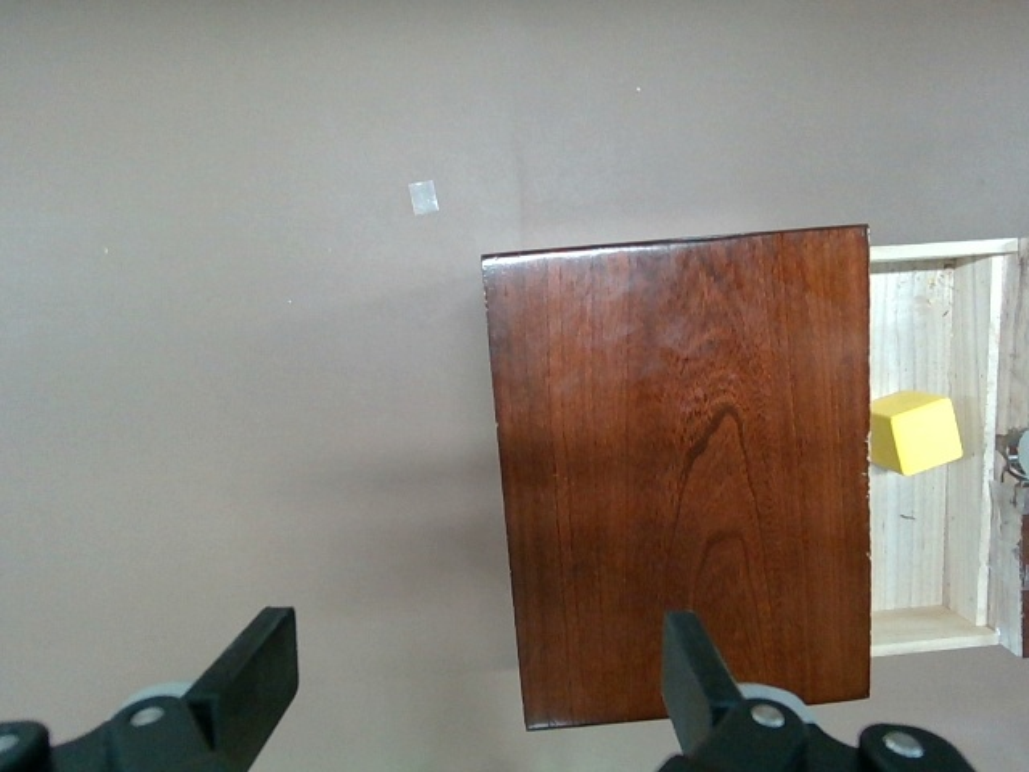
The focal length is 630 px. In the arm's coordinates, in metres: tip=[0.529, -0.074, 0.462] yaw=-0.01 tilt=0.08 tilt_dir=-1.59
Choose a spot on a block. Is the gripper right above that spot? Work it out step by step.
Block: pixel (917, 438)
Going straight down, the gripper lands at: (504, 419)
Error right in the image ≈ 0.312 m
Error up in the image ≈ -0.029 m
Image right, in the arm's axes = (cos(yaw), sin(yaw)) = (cos(-0.01), sin(-0.01)) = (1.000, -0.010)
Image up, in the arm's axes = (-sin(yaw), cos(yaw)) = (0.010, 1.000)
Move = error right · image right + error up · image up = 0.312 · (1.000, -0.010) + (-0.029) · (0.010, 1.000) = (0.312, -0.032) m
Goal = tip + move = (0.529, -0.074) + (0.312, -0.032) = (0.841, -0.106) m
Length of the move = √(0.312² + (-0.032)²) = 0.314 m
Lined up (within 0.02 m)? 0.314 ≥ 0.02, so no
